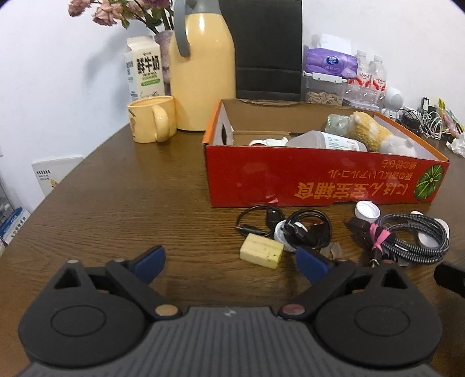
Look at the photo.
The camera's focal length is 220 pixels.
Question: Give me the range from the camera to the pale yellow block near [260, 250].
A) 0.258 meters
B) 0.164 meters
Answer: B

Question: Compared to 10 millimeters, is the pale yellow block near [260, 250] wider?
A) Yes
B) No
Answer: A

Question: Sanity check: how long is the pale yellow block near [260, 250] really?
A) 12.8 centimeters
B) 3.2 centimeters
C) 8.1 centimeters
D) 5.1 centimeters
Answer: B

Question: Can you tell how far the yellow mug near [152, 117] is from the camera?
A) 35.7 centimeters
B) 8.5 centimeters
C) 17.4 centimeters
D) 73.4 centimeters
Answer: A

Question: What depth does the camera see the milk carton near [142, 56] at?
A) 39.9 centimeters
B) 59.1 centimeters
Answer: A

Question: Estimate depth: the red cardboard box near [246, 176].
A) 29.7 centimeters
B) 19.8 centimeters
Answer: B

